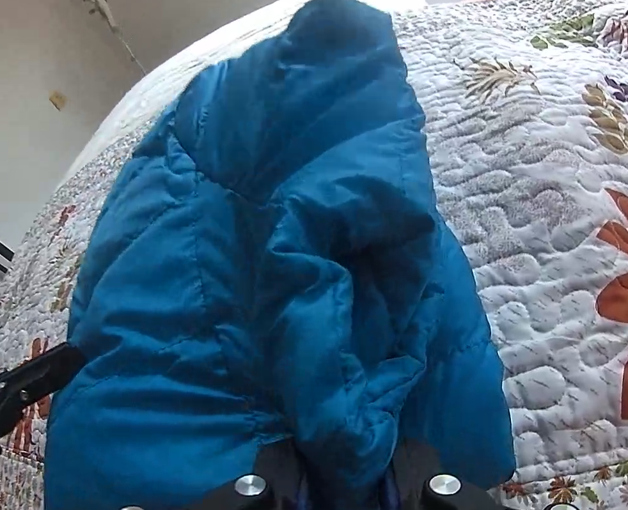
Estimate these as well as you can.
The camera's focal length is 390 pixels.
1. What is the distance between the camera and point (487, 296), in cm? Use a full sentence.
The distance from the camera to point (487, 296) is 17.9cm.
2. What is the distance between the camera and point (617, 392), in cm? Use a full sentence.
The distance from the camera to point (617, 392) is 12.4cm.
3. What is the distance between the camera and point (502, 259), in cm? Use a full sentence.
The distance from the camera to point (502, 259) is 19.0cm.
